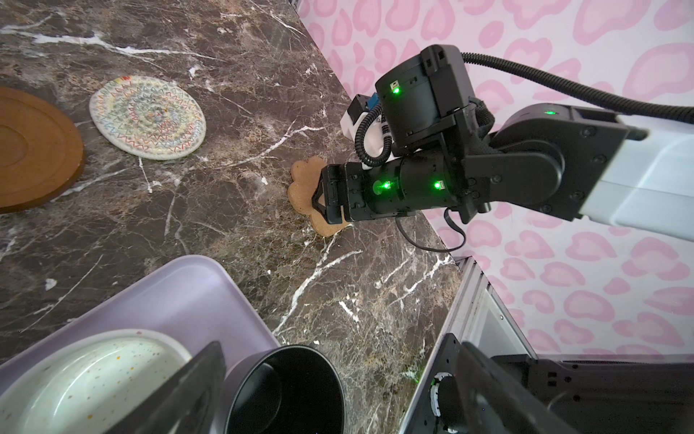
the speckled white mug seen at x=94, y=375 camera depth = 190 millimeters.
measured depth of the surface at x=552, y=247 = 487 millimeters.
the surface at x=504, y=334 camera distance = 546 millimeters.
